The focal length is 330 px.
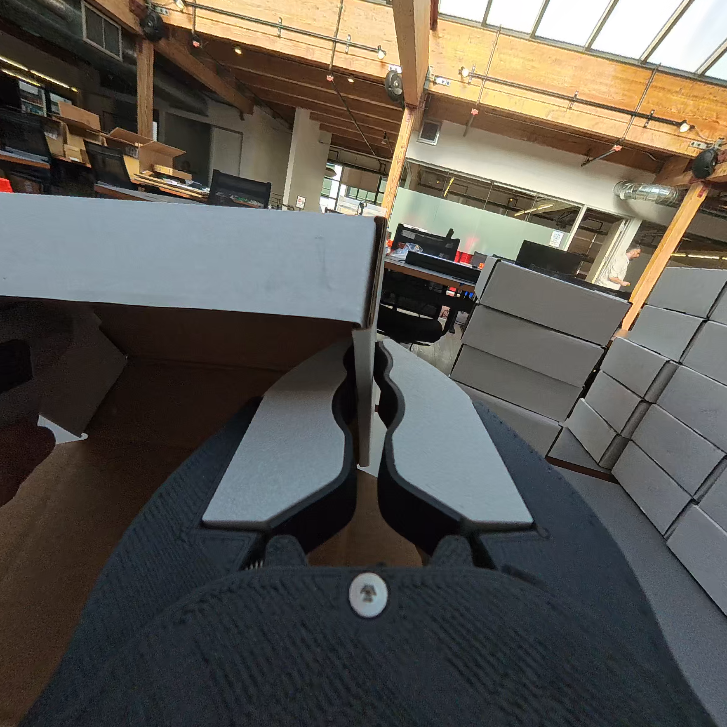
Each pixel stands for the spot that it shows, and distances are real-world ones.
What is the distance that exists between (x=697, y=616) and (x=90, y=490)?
438 mm

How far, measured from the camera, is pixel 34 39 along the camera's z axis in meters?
5.027

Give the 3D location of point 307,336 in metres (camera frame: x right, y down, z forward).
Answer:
(-0.030, -0.015, 0.179)

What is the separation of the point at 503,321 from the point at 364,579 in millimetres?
402

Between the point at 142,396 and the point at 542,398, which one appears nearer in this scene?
the point at 142,396

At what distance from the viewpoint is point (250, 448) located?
0.080 metres

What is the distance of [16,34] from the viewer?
4871mm

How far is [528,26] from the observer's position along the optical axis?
491.3 cm

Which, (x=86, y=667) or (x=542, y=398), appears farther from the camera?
(x=542, y=398)

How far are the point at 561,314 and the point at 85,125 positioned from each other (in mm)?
5779

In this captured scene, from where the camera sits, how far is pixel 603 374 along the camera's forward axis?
1.607 ft

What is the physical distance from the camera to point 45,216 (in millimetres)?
95

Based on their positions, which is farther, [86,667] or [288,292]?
[288,292]

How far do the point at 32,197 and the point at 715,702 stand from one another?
1.411 feet

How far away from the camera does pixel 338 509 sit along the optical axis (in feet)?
0.238

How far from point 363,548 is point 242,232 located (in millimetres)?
205

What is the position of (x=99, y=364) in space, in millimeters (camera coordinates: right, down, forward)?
(-143, 1, 182)

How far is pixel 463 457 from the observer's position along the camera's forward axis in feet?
0.252

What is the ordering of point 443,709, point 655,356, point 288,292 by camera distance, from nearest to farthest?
point 443,709
point 288,292
point 655,356

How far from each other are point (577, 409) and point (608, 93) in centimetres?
678.0

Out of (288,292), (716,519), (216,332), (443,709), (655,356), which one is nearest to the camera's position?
(443,709)

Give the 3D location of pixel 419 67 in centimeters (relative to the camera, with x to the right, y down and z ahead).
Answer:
(75.0, -400.0, 447.1)

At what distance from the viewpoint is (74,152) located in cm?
402.6
